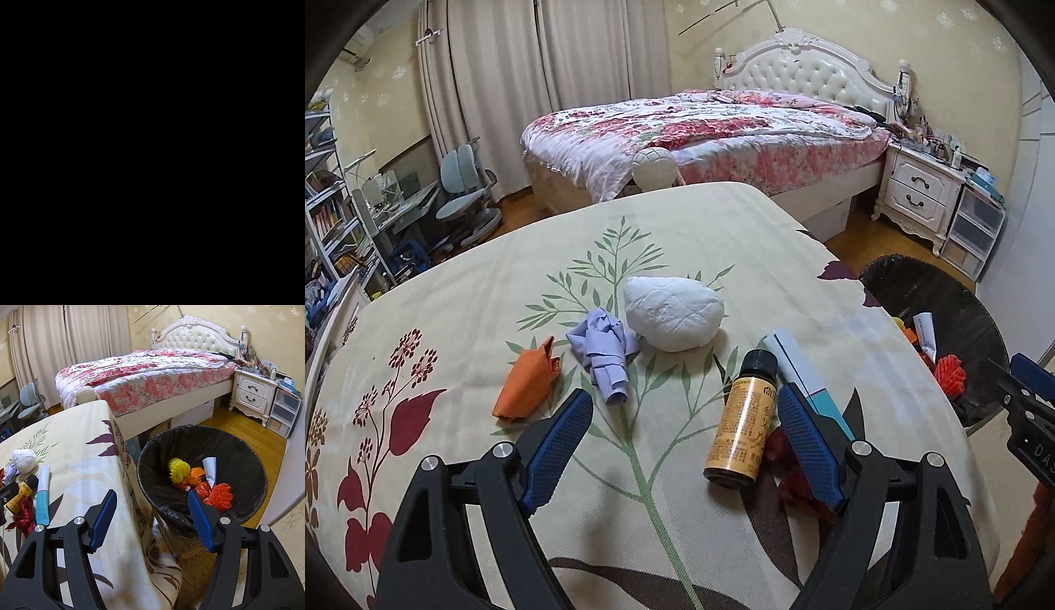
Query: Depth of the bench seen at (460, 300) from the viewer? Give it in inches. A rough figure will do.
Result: about 9 inches
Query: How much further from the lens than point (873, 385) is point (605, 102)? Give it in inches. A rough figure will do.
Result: about 82 inches
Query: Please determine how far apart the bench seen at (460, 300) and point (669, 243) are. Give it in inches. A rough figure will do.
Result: about 9 inches
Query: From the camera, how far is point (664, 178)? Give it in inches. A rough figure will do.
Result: about 21 inches
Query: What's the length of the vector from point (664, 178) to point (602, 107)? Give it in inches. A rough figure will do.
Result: about 67 inches
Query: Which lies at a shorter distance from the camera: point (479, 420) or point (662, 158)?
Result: point (479, 420)
